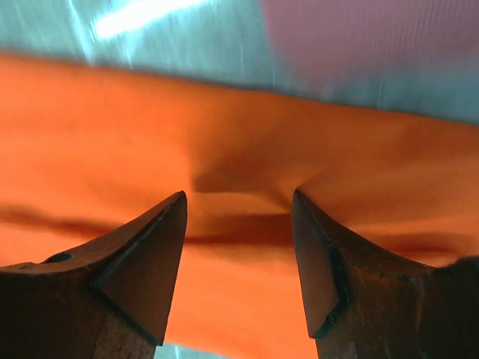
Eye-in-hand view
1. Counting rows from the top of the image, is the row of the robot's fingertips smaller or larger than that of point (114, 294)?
smaller
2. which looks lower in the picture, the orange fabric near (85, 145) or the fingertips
the fingertips
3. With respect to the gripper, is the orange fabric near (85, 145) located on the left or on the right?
left
